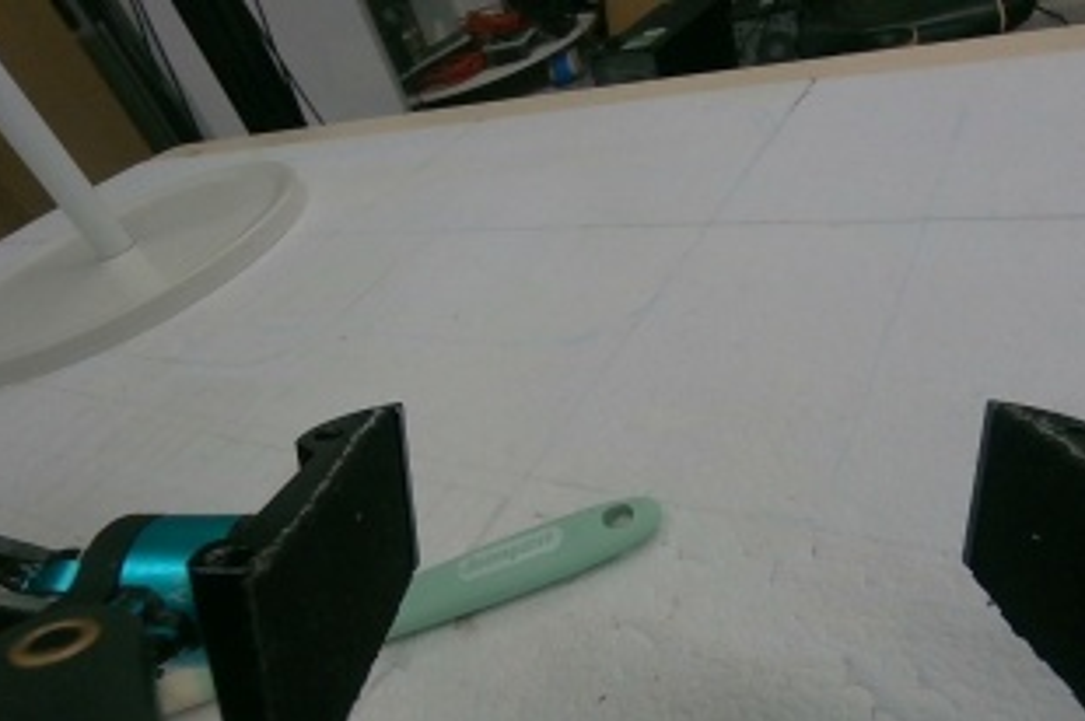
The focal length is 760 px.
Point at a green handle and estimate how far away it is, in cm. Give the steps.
Pixel: (572, 544)
Endpoints: (510, 536), (530, 588)
Size in pixels = sqrt((530 - 510)**2 + (588 - 536)**2) = 56 px
Actual size ~ 1.2 cm
Depth = focal length * actual size / size in pixels = 760 * 1.2 / 56 = 16.3 cm
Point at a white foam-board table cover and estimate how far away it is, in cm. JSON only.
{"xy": [698, 299], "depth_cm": 23.3}
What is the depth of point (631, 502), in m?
0.168
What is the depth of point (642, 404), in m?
0.203
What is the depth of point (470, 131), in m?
0.438
